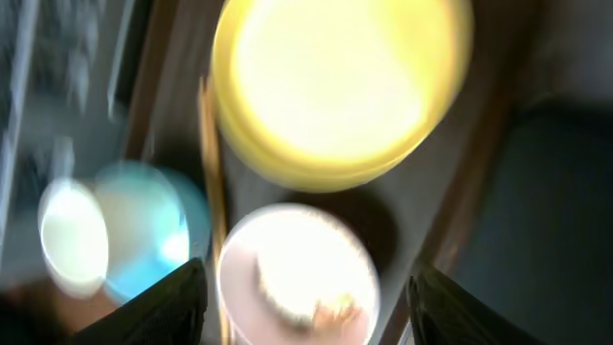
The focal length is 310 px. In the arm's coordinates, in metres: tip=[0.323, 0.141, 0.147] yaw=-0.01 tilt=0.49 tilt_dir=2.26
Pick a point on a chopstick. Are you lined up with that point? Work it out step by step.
Chopstick: at (209, 140)
Spot straight below the gripper: (369, 204)
Error right in the picture ≈ -0.142 m
Error up in the picture ≈ 0.052 m
Picture right, in the arm's axes = (cos(yaw), sin(yaw)) = (cos(-0.01), sin(-0.01)) = (1.000, -0.010)
Picture up, in the arm's axes = (-sin(yaw), cos(yaw)) = (0.010, 1.000)
Move = error right × picture right + error up × picture up = -0.142 × (1.000, -0.010) + 0.052 × (0.010, 1.000) = (-0.141, 0.053) m
Target = tip + move = (0.323, 0.141) + (-0.141, 0.053) = (0.182, 0.194) m
Distance to move = √((-0.141)² + 0.053²) = 0.151 m
Lined up (within 0.02 m)? 0.151 ≥ 0.02, so no
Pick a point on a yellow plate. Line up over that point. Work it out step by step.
Yellow plate: at (339, 70)
Spot straight below the gripper: (369, 204)
Error right in the picture ≈ -0.023 m
Error up in the picture ≈ 0.103 m
Picture right, in the arm's axes = (cos(yaw), sin(yaw)) = (cos(-0.01), sin(-0.01)) = (1.000, -0.010)
Picture up, in the arm's axes = (-sin(yaw), cos(yaw)) = (0.010, 1.000)
Move = error right × picture right + error up × picture up = -0.023 × (1.000, -0.010) + 0.103 × (0.010, 1.000) = (-0.022, 0.103) m
Target = tip + move = (0.323, 0.141) + (-0.022, 0.103) = (0.301, 0.244) m
Distance to move = √((-0.022)² + 0.103²) = 0.105 m
Lined up already (within 0.02 m)? 0.105 ≥ 0.02, so no
